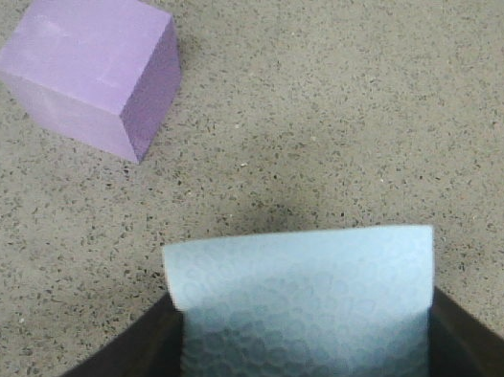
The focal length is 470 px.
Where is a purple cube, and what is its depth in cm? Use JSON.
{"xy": [90, 67], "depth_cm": 21.5}
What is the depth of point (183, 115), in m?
0.281
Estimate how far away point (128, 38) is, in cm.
22.3
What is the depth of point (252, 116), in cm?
28.9
